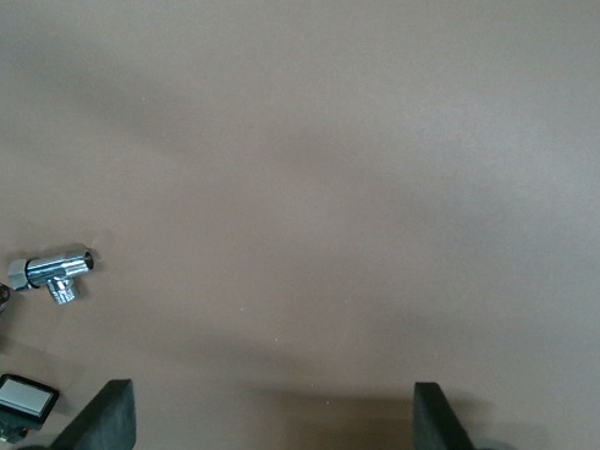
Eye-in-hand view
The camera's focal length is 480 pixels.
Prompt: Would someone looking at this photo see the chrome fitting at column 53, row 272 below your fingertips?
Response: no

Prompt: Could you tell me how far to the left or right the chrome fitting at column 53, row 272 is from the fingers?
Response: left 18.0 centimeters

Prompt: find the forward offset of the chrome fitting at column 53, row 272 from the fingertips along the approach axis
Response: 19.4 centimeters

